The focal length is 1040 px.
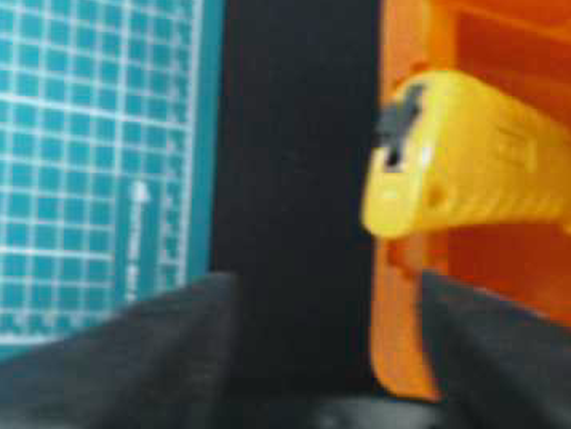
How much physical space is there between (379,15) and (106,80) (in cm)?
13.2

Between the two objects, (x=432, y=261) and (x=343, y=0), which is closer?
(x=432, y=261)

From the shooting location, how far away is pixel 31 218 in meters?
0.340

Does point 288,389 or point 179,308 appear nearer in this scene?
point 179,308

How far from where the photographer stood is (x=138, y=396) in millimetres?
95

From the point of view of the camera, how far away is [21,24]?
13.40 inches

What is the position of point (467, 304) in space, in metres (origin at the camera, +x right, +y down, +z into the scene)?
(0.023, 0.012, 0.132)

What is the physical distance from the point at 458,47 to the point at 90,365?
20.6 centimetres

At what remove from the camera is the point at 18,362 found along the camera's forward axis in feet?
0.329

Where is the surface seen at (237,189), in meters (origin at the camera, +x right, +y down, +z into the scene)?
(-0.018, -0.009, 0.392)

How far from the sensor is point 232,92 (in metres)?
0.392

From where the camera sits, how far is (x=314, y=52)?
0.416 meters

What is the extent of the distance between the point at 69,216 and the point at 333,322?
0.403 ft

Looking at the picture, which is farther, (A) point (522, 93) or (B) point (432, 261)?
(A) point (522, 93)

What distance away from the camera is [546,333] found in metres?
0.118

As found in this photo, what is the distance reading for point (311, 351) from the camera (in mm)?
412

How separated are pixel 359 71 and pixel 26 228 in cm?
15.9

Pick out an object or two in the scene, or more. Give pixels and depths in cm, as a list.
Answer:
- yellow cutter [480,172]: 22.9 cm
